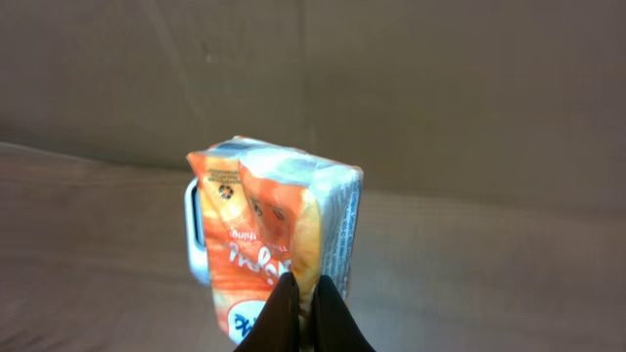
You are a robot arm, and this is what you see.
**What is the distance between point (528, 291) and point (23, 305), measured point to point? (in m)**
0.647 metres

**Given point (547, 301) and point (247, 223), return the one farther from the camera.**
Point (547, 301)

**How much distance separates the camera from point (70, 184)? (in m)**
0.510 metres

